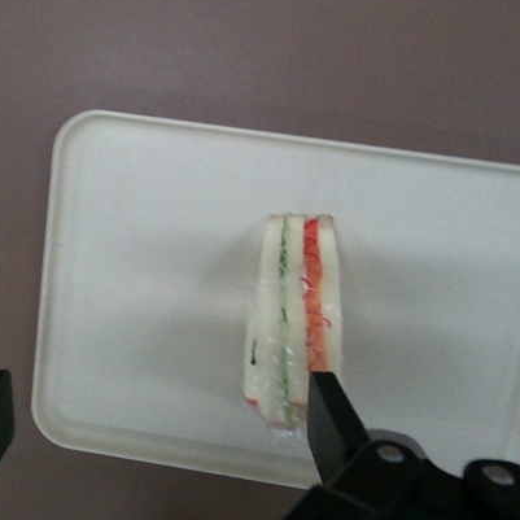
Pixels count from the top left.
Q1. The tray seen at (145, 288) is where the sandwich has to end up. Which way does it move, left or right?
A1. Left.

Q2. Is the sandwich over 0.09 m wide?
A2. Nope.

